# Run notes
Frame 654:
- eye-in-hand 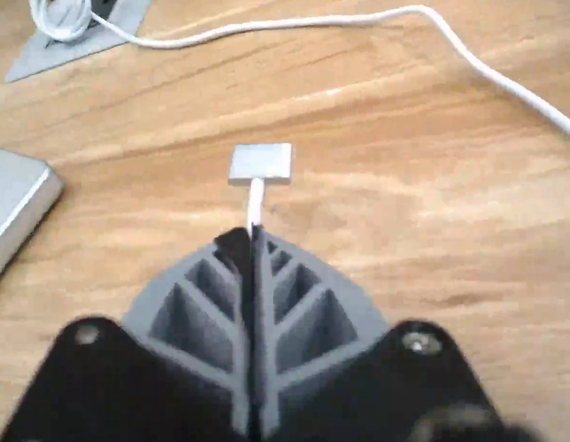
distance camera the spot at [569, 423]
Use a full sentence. The distance from the camera to the spot at [569, 423] is 11.3 centimetres.
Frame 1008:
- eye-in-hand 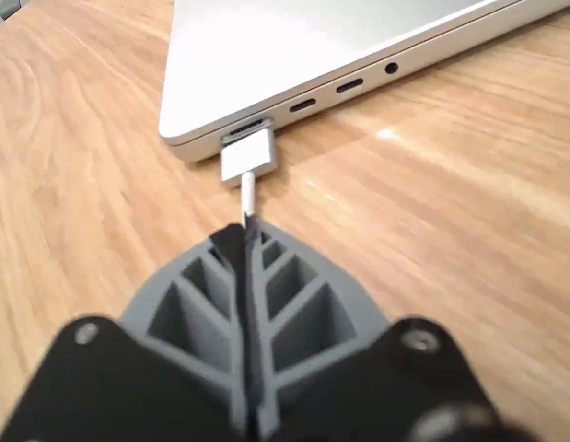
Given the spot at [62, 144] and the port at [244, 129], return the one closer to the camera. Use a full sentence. Out of the spot at [62, 144] and the port at [244, 129], closest to the camera is the port at [244, 129].
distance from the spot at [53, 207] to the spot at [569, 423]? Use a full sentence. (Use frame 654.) distance from the spot at [53, 207] to the spot at [569, 423] is roughly 21.5 centimetres
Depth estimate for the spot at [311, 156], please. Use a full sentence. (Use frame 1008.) The camera is separated from the spot at [311, 156] by 13.7 centimetres.
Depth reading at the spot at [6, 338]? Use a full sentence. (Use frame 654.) Seen from the camera, the spot at [6, 338] lies at a depth of 18.4 centimetres.
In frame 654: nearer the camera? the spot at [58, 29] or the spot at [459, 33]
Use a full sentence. When the spot at [58, 29] and the spot at [459, 33] are compared by distance to the camera, the closer is the spot at [459, 33].
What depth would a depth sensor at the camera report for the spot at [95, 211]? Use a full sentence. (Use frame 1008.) Relative to the camera, the spot at [95, 211] sits at a depth of 16.2 centimetres.
